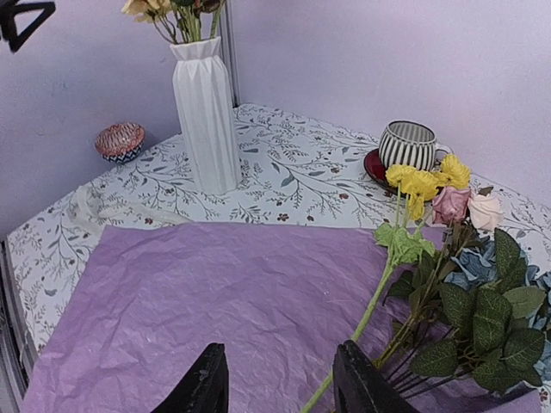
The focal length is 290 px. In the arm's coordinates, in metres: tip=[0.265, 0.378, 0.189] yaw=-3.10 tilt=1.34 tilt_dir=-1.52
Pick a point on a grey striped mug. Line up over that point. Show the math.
Grey striped mug: at (408, 142)
Going straight down, the gripper lands: below the image
Offset right in the image ~ 0.199 m
Offset up in the image ~ 0.344 m
Image right, in the arm's axes = (cos(yaw), sin(yaw)) = (cos(-3.10), sin(-3.10)) = (-0.999, -0.042)
Image up, in the arm's axes = (-sin(yaw), cos(yaw)) = (0.042, -0.999)
Move = offset right * image right + offset up * image up = 0.199 * (-0.999, -0.042) + 0.344 * (0.042, -0.999) = (-0.184, -0.352) m
Target = tip + move = (0.265, 0.378) + (-0.184, -0.352) = (0.081, 0.026) m
Distance to move = sqrt((-0.184)**2 + (-0.352)**2) = 0.397 m
Lined up before the move (within 0.02 m)? 0.397 >= 0.02, so no
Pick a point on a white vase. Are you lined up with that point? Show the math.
White vase: at (201, 79)
Going straight down, the gripper lands: below the image
Offset right in the image ~ -0.094 m
Offset up in the image ~ 0.338 m
Image right, in the arm's axes = (cos(yaw), sin(yaw)) = (cos(-3.10), sin(-3.10)) = (-0.999, -0.042)
Image up, in the arm's axes = (-sin(yaw), cos(yaw)) = (0.042, -0.999)
Move = offset right * image right + offset up * image up = -0.094 * (-0.999, -0.042) + 0.338 * (0.042, -0.999) = (0.108, -0.334) m
Target = tip + move = (0.265, 0.378) + (0.108, -0.334) = (0.373, 0.044) m
Distance to move = sqrt(0.108**2 + (-0.334)**2) = 0.351 m
Lined up (within 0.02 m)? 0.351 >= 0.02, so no
